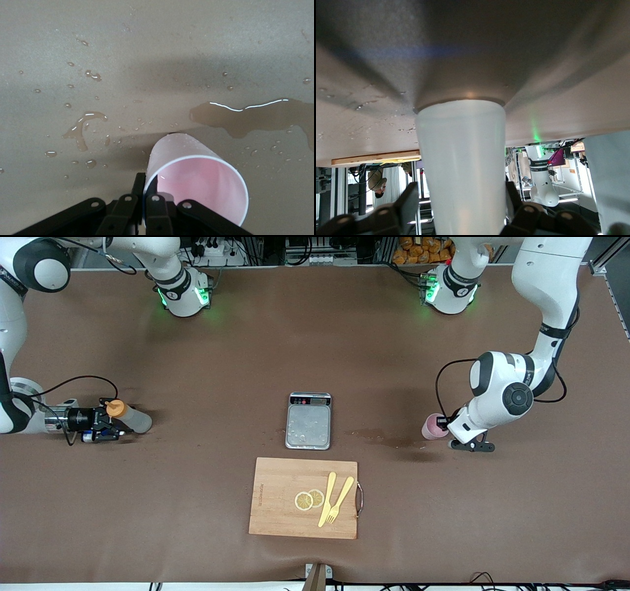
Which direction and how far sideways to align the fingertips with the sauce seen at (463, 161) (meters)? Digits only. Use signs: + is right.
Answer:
0.004
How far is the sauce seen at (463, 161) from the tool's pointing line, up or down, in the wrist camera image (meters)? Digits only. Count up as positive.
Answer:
0.037
